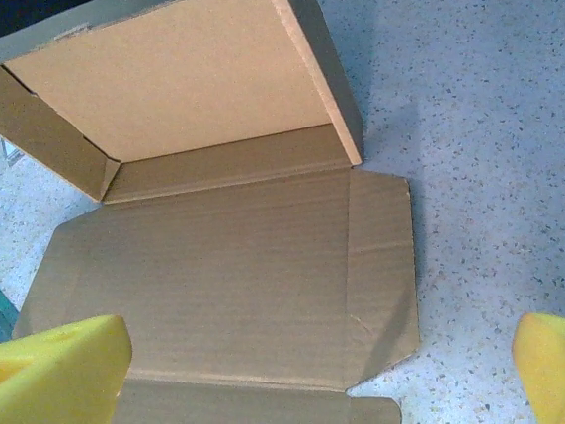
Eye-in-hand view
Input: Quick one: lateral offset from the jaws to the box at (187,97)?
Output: 10.8 centimetres left
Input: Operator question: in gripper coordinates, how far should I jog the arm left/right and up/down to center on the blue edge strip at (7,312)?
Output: 30.7 centimetres left / 20.4 centimetres down
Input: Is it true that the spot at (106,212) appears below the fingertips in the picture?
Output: no
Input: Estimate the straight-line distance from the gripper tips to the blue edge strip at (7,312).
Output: 42.8 centimetres
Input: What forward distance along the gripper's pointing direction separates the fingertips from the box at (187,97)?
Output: 25.2 centimetres
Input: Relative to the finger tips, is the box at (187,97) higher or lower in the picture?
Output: higher
